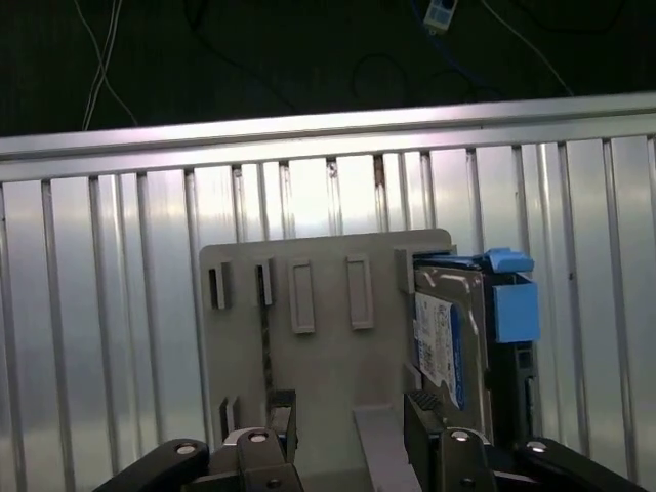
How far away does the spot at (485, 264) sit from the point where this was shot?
19.3 cm
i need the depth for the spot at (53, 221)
33.5 cm
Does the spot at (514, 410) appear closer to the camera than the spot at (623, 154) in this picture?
yes
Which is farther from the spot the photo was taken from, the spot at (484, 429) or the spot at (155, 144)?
the spot at (155, 144)
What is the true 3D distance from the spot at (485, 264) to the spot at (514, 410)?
6.9 cm
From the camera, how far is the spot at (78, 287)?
33.5 cm
